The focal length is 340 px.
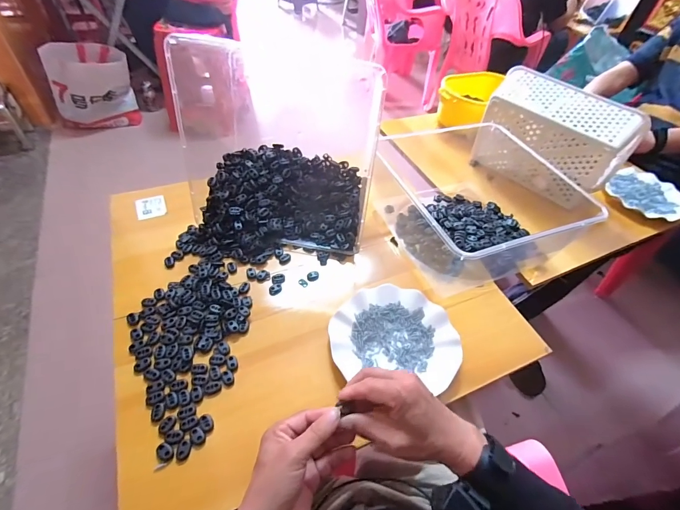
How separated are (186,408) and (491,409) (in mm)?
843

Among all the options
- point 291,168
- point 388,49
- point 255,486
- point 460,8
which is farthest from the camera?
point 388,49

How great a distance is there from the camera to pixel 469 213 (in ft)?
2.224

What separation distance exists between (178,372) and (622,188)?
0.999 meters

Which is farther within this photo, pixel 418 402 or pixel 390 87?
pixel 390 87

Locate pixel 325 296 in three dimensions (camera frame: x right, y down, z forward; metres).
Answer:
(-0.024, 0.071, 0.579)

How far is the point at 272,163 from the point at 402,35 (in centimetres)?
183.9

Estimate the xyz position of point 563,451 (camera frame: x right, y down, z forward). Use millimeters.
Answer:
(636, 559, 938)

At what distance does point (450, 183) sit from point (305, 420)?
633 millimetres

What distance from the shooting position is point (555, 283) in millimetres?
1021

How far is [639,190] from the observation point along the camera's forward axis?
79.3cm

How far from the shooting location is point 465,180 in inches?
32.01

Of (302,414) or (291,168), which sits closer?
(302,414)

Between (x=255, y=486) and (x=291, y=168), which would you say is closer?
(x=255, y=486)

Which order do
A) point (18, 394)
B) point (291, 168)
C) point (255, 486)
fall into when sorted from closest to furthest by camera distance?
1. point (255, 486)
2. point (291, 168)
3. point (18, 394)

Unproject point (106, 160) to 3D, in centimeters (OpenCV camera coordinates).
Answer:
(-113.5, -46.0, 173.2)

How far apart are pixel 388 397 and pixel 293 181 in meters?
0.447

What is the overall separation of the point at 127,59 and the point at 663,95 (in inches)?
91.01

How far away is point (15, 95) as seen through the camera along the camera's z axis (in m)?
1.734

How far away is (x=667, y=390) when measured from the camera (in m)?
1.079

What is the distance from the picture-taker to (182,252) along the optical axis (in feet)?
1.987

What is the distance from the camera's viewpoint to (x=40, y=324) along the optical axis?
1.037m

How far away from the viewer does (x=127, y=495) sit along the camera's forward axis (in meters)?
0.365
